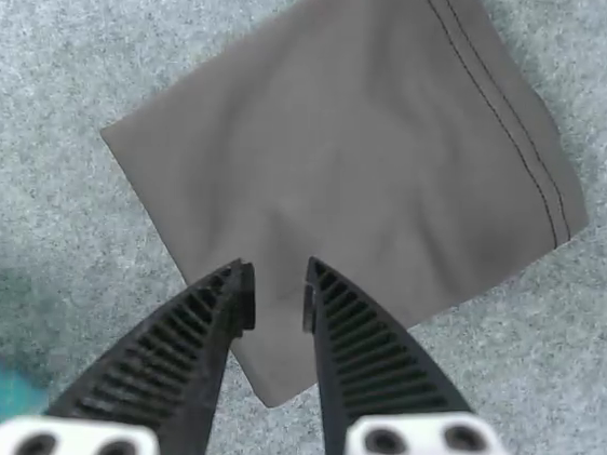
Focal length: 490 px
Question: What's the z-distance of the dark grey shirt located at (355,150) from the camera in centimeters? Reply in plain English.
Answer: The estimated depth of the dark grey shirt located at (355,150) from the camera is 21.8 cm.

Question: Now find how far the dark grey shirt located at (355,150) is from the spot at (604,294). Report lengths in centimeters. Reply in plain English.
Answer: The real-world distance between the spot at (604,294) and the dark grey shirt located at (355,150) is approximately 13.8 cm.

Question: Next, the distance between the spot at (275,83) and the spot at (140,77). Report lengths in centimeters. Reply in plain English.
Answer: As the crow flies, the spot at (275,83) to the spot at (140,77) is 7.1 cm.

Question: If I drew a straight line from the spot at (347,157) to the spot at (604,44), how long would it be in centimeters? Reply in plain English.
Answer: The distance from the spot at (347,157) to the spot at (604,44) is 12.4 cm.

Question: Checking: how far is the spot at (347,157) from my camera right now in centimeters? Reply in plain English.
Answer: The spot at (347,157) sits 21.9 cm from the camera.

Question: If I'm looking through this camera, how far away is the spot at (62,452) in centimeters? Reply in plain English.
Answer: The spot at (62,452) lies at roughly 7.1 cm from the camera.

